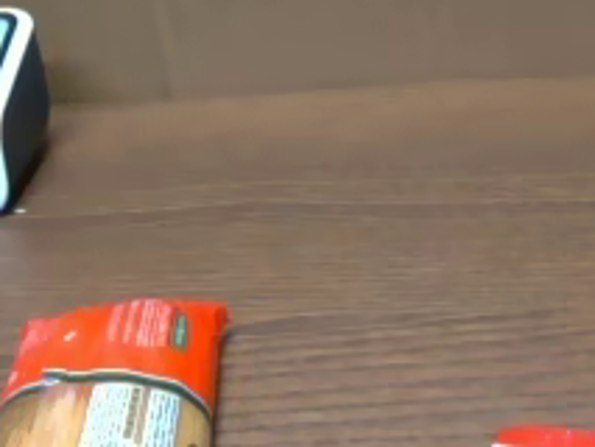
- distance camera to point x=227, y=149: 57.1 cm
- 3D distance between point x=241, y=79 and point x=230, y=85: 1.0 cm
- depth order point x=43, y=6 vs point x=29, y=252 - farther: Point x=43, y=6
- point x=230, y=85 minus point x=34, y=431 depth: 32.3 cm
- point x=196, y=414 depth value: 34.2 cm
